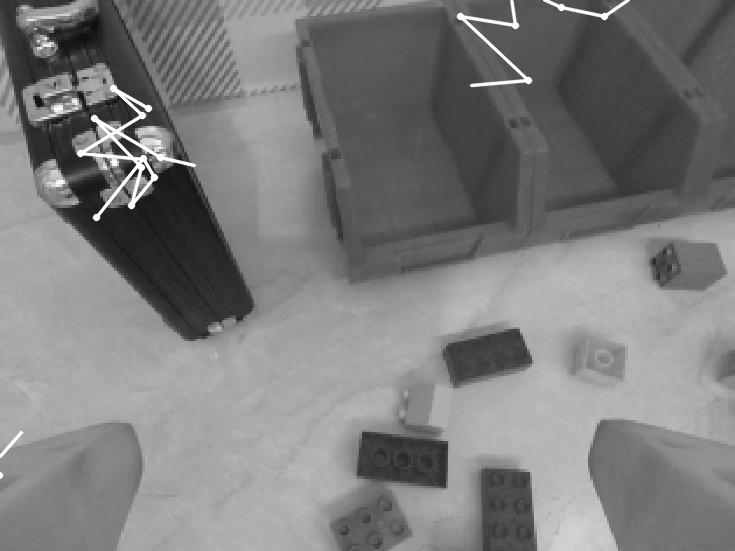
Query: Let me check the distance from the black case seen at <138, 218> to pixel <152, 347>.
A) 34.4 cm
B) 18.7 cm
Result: B
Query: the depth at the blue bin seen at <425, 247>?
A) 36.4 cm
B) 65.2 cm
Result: A
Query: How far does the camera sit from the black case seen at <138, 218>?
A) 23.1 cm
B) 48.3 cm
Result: A
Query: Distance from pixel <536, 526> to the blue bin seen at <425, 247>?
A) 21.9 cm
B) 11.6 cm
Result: A
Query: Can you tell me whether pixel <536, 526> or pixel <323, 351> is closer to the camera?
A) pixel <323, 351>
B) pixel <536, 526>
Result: B
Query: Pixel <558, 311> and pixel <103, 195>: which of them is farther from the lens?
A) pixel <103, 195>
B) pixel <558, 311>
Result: B
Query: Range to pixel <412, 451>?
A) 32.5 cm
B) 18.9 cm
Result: A
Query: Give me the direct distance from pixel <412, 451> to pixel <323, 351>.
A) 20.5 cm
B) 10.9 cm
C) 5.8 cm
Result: B
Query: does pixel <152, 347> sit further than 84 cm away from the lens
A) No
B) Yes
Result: A
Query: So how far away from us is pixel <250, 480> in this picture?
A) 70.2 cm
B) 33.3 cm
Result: B
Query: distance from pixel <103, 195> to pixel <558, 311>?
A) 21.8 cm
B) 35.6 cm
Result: B
